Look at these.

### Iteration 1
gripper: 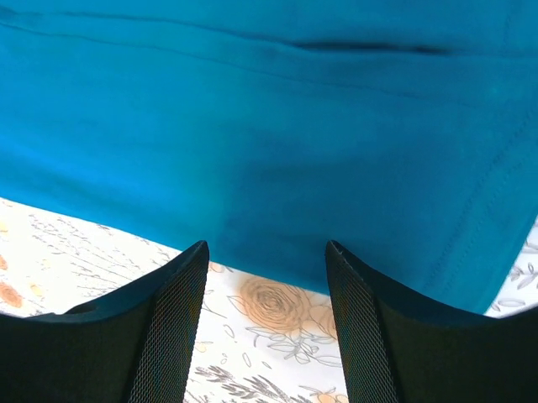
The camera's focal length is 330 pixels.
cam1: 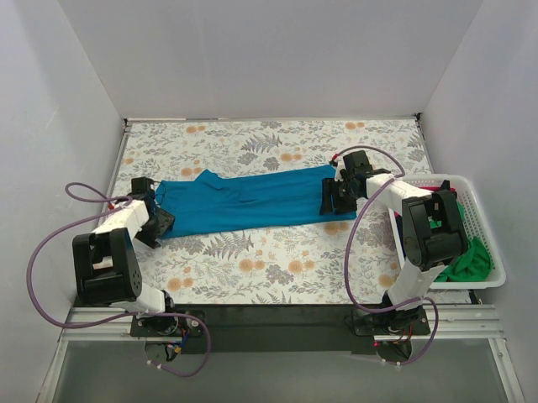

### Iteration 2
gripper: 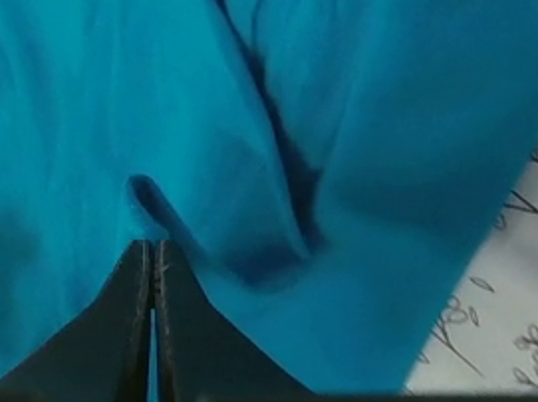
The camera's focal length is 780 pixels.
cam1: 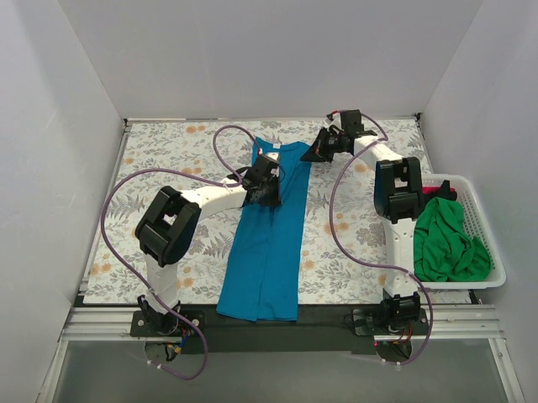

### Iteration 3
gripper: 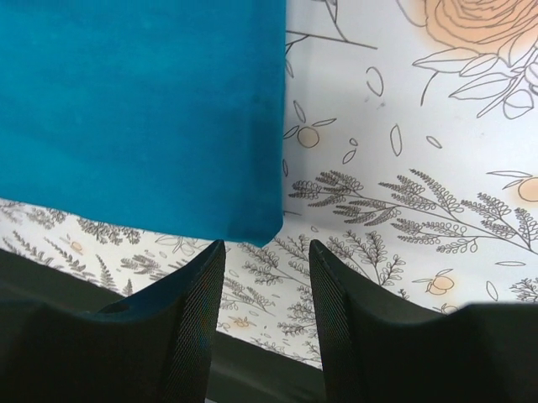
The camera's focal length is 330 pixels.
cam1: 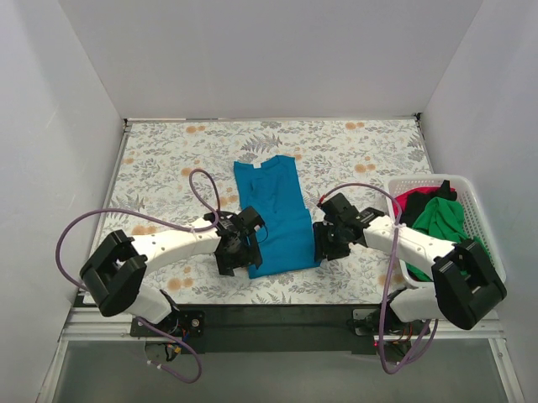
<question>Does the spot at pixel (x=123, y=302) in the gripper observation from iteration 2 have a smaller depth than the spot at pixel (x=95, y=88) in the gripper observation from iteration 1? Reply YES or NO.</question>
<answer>YES.</answer>
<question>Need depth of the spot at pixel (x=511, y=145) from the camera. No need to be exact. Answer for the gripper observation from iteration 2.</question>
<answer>14 cm.</answer>
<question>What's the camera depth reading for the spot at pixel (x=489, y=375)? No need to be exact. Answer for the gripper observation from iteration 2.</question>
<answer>17 cm.</answer>
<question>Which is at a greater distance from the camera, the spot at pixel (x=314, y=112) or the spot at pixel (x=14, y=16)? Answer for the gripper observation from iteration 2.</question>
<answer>The spot at pixel (x=14, y=16).</answer>
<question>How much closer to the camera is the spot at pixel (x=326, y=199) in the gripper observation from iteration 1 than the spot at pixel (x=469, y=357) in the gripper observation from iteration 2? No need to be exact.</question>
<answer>3 cm.</answer>
